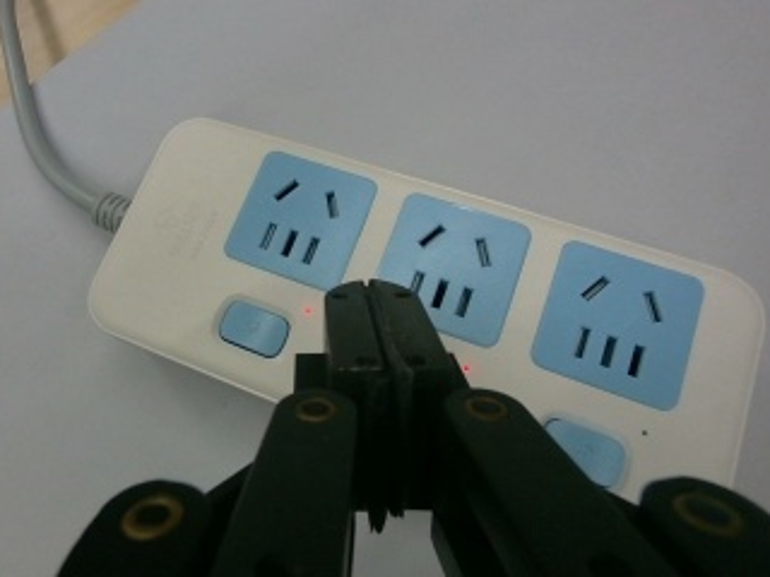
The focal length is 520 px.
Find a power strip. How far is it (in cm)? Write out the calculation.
Position in the image: (593, 325)
Edge pixels: (124, 223), (746, 408)
Size in pixels = sqrt((746 - 124)^2 + (408 - 223)^2) = 649 px
Actual size ≈ 16.7 cm
Distance = focal length * actual size / size in pixels = 520 * 16.7 / 649 = 13.4 cm
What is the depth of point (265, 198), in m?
0.148
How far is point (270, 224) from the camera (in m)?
0.146
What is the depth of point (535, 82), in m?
0.183
